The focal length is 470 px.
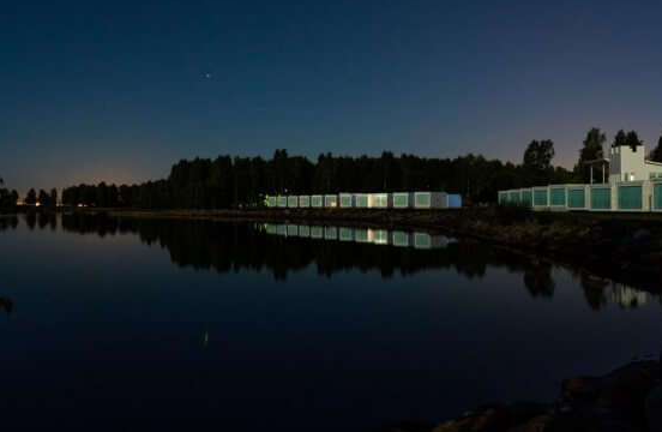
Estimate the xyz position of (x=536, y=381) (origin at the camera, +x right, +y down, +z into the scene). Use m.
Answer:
(4.70, 3.76, 10.99)

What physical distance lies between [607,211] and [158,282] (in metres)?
39.2

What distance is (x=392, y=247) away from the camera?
41.1m

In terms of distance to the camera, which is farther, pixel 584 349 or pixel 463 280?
pixel 463 280

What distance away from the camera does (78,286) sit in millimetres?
25410

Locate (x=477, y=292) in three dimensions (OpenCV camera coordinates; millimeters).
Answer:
(6719, 3475, 21739)

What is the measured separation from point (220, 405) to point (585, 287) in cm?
1783

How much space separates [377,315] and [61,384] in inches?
413

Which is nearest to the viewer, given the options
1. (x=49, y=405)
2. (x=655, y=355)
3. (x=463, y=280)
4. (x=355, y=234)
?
(x=49, y=405)

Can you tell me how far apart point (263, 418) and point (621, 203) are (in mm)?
42488

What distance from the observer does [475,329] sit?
51.3 ft

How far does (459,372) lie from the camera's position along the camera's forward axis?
11530 mm

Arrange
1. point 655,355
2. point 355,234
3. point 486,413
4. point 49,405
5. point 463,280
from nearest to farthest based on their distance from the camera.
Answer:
point 486,413
point 49,405
point 655,355
point 463,280
point 355,234

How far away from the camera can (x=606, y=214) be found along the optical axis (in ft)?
139

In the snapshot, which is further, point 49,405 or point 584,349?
point 584,349

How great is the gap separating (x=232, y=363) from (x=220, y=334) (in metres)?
3.00

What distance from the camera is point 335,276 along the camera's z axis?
88.1 ft

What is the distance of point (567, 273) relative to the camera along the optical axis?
25.2m

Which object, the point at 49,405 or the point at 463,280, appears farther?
the point at 463,280

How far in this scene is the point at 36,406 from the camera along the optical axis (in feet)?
32.3

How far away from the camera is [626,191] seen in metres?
41.1

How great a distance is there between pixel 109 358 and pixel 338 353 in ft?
20.8

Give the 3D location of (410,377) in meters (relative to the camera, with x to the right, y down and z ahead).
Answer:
(1.87, 3.79, 11.23)
